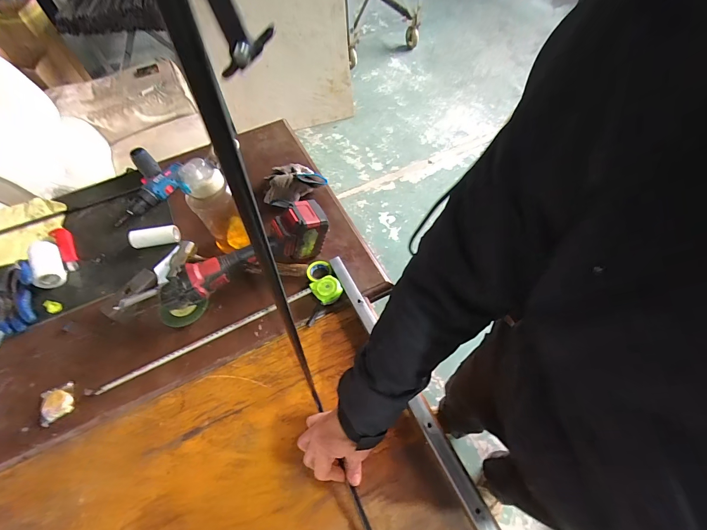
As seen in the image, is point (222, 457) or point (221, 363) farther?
point (221, 363)

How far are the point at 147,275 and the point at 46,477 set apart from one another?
39.7 cm

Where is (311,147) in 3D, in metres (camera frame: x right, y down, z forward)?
(-0.295, -0.816, 2.259)

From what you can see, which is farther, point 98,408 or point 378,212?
point 378,212

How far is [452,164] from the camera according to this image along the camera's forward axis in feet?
6.496

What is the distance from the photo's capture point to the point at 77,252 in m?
0.816

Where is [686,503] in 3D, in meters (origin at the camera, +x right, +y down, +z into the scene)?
(0.180, 0.129, 0.175)

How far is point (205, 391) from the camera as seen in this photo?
62.4 centimetres

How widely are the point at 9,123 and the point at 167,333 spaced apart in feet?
3.353

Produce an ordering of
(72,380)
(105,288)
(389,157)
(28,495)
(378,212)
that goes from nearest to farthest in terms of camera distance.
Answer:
(28,495) < (72,380) < (105,288) < (378,212) < (389,157)

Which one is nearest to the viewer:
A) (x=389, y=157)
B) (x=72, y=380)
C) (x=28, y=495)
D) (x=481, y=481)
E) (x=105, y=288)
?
(x=28, y=495)

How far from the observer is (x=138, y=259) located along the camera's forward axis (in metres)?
0.824

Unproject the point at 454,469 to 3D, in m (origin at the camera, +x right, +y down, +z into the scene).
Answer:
(0.164, 0.331, 0.523)

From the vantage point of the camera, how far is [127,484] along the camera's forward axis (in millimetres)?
551

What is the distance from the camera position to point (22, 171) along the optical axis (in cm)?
111.2

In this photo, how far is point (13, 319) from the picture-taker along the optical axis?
0.704m

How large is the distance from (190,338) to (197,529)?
0.324 meters

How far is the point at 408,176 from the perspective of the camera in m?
1.964

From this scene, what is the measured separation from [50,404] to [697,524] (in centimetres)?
87.8

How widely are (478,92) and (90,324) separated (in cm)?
261.6

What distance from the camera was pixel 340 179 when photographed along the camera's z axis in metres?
1.991

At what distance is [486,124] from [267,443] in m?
2.283

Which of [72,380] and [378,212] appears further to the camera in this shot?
[378,212]
